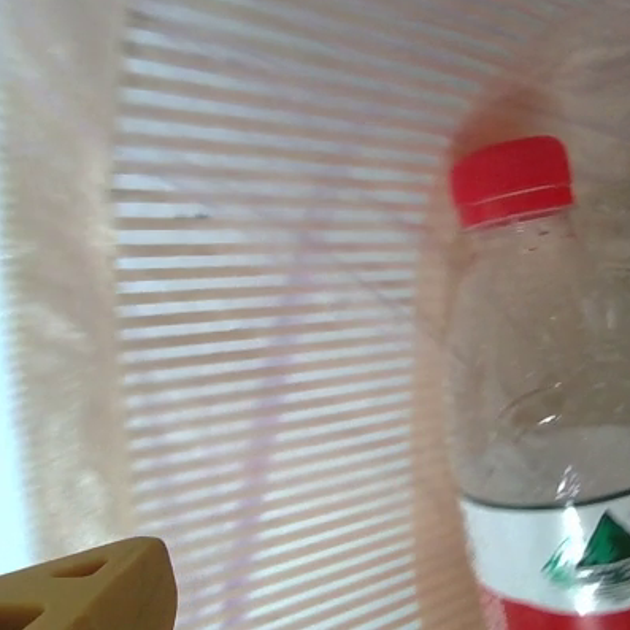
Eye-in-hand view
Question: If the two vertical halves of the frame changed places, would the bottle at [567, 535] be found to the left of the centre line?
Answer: Yes.

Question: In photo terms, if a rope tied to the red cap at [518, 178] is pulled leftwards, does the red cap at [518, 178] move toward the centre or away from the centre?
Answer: Toward the centre.

